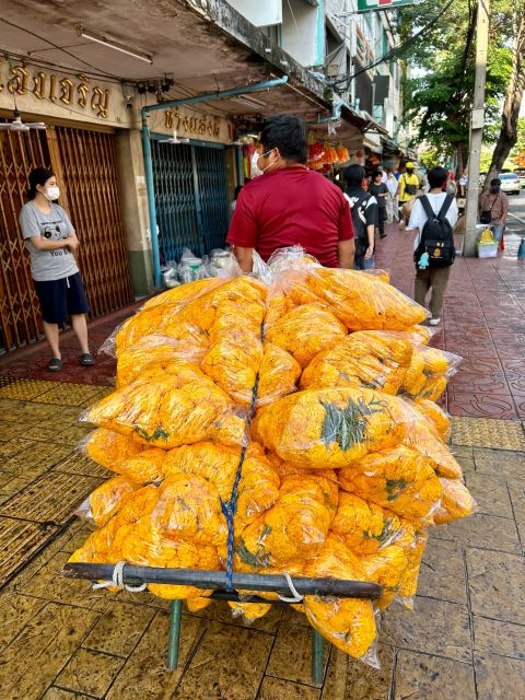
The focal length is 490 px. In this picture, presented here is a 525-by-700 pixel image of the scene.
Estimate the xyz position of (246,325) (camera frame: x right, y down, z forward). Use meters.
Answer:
(-0.06, -0.10, 1.96)

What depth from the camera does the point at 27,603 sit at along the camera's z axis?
2.25 metres

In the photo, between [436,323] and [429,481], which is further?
[436,323]

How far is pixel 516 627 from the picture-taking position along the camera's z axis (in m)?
2.04

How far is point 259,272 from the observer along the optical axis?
240cm

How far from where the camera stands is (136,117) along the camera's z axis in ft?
24.2

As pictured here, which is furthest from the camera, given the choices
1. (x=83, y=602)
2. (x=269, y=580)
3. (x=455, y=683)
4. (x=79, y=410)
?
(x=79, y=410)

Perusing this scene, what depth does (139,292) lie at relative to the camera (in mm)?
8086

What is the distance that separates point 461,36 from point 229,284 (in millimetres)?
25257

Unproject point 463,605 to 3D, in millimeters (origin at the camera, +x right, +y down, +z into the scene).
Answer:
(891, 1134, 2174)

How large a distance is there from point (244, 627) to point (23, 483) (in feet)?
6.11

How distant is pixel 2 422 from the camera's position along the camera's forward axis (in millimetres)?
4023

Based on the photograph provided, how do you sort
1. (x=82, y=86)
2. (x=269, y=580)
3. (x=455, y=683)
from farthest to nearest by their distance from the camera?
1. (x=82, y=86)
2. (x=455, y=683)
3. (x=269, y=580)

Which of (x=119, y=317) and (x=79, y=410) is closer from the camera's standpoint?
(x=79, y=410)

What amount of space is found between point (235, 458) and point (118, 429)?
0.41 meters

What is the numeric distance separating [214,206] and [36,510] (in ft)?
30.0

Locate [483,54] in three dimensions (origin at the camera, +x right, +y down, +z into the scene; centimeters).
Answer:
(458, -612, 1012)

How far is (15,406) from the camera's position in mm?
4316

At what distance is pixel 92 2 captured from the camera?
3.83 m

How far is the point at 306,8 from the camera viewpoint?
11.6 meters

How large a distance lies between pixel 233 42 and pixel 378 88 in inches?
688

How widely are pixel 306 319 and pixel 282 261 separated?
1.81ft

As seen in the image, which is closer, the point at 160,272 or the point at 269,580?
the point at 269,580
